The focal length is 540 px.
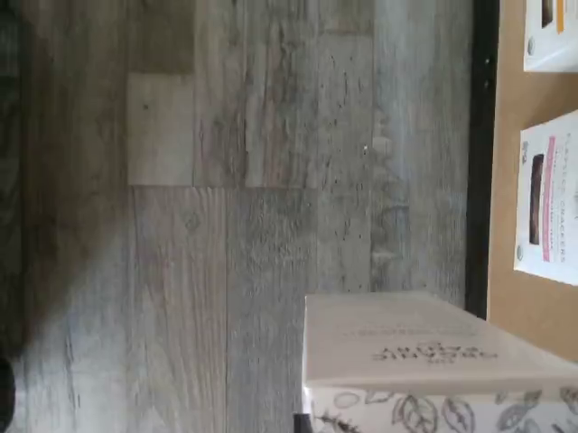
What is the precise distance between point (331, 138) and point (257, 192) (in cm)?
9.0

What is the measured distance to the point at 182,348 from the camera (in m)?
0.536

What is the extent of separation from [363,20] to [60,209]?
34.5 cm

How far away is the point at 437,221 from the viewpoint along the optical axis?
541 mm

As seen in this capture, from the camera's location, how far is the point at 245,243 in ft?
1.754

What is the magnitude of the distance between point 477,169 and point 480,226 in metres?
0.055

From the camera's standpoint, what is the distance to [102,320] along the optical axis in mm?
533

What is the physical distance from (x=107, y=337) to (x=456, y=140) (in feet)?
1.290

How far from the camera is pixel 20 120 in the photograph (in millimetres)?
524

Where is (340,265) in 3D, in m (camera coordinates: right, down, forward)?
(0.043, 0.039, 0.539)

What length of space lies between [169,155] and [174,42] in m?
0.108

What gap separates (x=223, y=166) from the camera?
531 millimetres

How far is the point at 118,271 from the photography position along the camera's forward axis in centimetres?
53.1

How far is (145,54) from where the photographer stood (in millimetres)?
526

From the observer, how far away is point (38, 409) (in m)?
0.534

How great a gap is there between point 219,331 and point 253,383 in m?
0.062

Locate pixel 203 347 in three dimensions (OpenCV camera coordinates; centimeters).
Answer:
(-9.2, 12.0, 53.7)

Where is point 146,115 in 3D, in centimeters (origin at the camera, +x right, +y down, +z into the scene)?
(-14.5, -10.7, 52.8)
